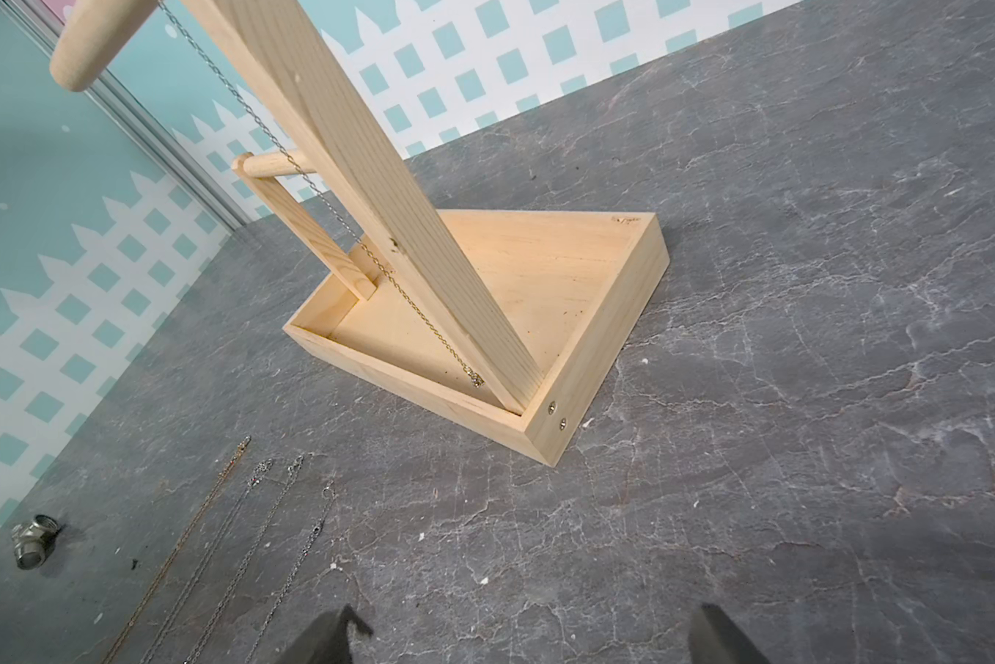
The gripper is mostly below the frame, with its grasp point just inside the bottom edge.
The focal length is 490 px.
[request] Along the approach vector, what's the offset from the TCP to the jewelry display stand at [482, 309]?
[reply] The jewelry display stand at [482, 309]: 14.2 centimeters.
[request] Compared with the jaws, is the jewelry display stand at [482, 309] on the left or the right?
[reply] My answer: left.
